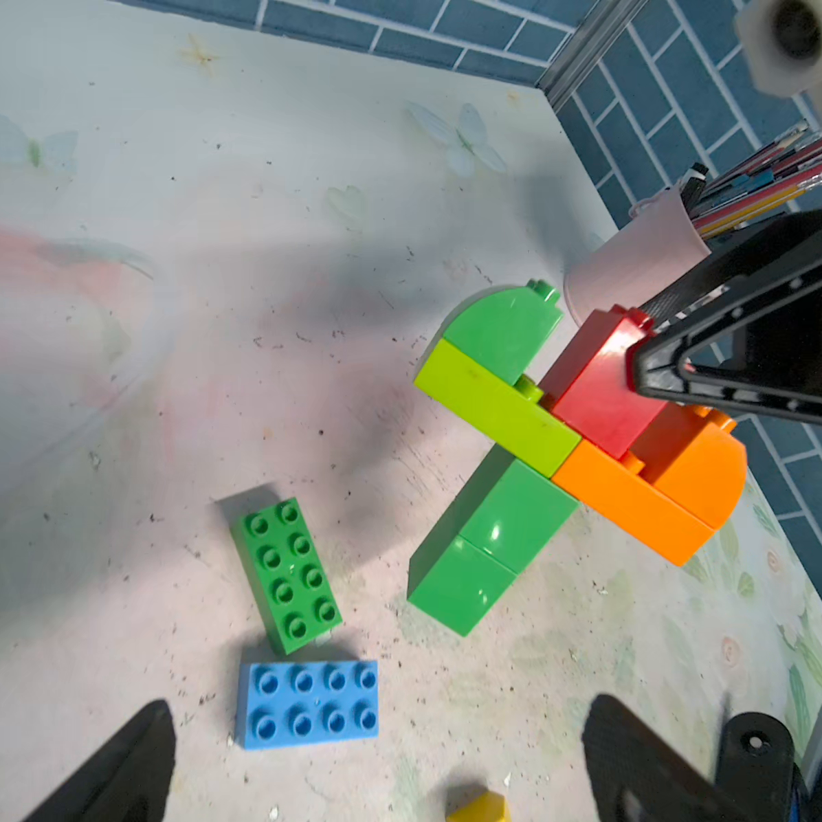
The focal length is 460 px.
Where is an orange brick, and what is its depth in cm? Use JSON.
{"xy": [603, 482], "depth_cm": 17.9}
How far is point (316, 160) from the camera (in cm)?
35.0
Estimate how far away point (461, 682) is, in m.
0.270
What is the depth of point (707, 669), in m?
0.384
